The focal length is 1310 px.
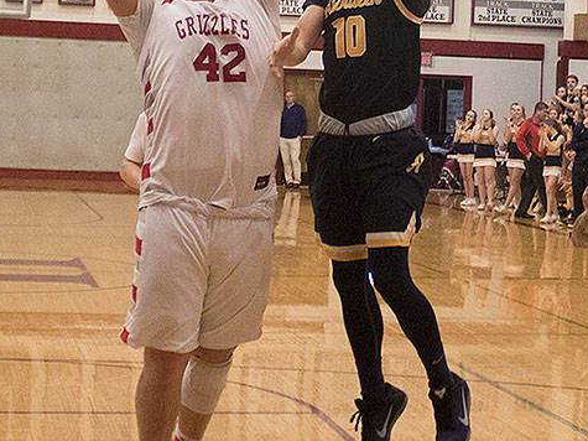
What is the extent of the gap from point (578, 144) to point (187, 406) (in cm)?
1334

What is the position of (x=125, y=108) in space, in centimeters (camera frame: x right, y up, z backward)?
(-291, 194, -2248)

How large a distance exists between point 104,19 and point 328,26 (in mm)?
18461

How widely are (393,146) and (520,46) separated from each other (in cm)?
1946

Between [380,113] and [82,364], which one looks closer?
[380,113]

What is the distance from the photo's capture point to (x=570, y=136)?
17056 millimetres

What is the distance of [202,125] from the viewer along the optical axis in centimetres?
388

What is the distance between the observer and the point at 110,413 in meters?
6.14

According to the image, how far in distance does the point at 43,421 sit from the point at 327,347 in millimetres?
2451

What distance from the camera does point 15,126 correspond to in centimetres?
2225

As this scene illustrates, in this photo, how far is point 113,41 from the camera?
2216 cm

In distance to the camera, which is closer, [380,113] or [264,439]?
[380,113]

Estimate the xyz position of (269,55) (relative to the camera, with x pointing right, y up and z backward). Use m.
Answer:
(-0.08, 0.51, -4.04)

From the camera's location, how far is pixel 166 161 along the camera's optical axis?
3.90 metres

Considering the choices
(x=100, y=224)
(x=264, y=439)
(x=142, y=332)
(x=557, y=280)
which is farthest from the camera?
(x=100, y=224)

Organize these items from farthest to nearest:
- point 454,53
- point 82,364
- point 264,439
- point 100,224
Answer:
point 454,53, point 100,224, point 82,364, point 264,439

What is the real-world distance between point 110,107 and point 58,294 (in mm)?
13119

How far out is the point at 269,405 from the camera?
21.1 ft

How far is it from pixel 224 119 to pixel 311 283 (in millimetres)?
6967

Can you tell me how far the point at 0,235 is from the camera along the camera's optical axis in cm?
1361

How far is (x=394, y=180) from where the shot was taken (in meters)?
4.22

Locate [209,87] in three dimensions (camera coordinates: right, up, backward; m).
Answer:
(-0.25, 0.40, -3.91)

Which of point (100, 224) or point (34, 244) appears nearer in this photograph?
point (34, 244)
